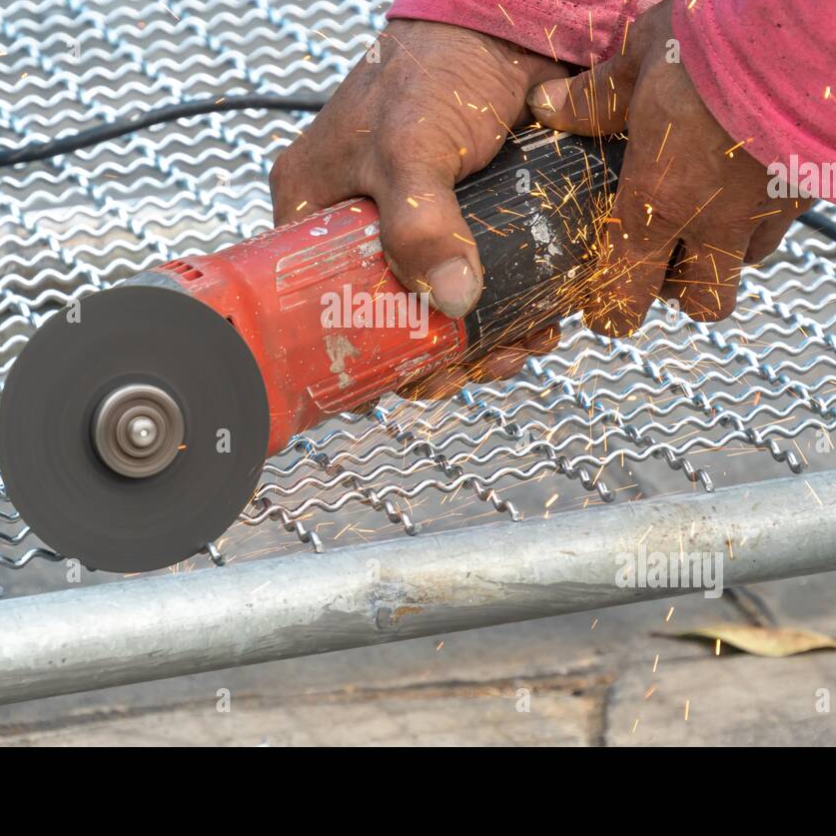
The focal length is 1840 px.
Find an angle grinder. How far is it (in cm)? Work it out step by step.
Pixel: (267, 353)
Opposite edges: (7, 488), (620, 166)
Apparent span = sqrt((620 - 7)**2 + (488 - 166)**2) = 692 px
Physical span ~ 25.3 cm
Distance = focal length * physical span / apparent span = 1840 * 25.3 / 692 = 67.3 cm
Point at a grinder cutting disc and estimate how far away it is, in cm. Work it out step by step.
Pixel: (132, 428)
Opposite edges: (83, 563), (181, 293)
Apparent span = sqrt((181 - 83)**2 + (563 - 293)**2) = 287 px
Physical span ~ 10.3 cm
Distance = focal length * physical span / apparent span = 1840 * 10.3 / 287 = 66.0 cm
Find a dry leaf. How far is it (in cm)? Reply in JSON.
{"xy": [762, 638], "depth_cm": 88.3}
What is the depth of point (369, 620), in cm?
70.4
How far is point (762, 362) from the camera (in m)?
0.867
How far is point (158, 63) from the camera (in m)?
0.981
